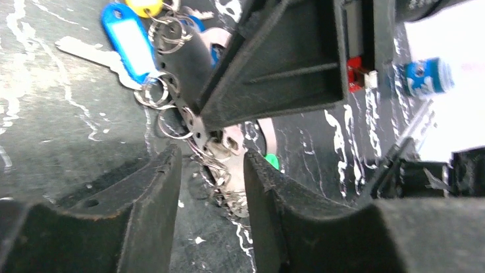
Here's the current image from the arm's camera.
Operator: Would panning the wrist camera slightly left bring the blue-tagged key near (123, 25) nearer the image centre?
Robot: Yes
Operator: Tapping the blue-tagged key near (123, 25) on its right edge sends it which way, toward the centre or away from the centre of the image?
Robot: Away from the centre
